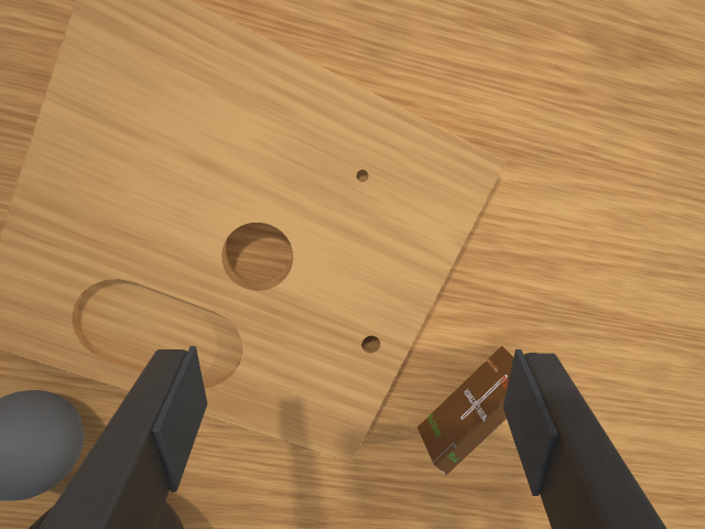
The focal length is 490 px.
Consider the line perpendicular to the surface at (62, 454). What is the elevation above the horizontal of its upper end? 28 deg
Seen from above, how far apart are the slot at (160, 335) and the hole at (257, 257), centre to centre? 4.9 cm
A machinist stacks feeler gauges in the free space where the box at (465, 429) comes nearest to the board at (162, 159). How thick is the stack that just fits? 2.7 cm
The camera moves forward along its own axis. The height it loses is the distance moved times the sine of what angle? 73 deg
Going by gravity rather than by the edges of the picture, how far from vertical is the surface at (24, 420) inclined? 29 deg
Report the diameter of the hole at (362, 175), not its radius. 0.5 cm
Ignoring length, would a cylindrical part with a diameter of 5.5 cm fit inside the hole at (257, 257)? No
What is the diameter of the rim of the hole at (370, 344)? 0.8 cm
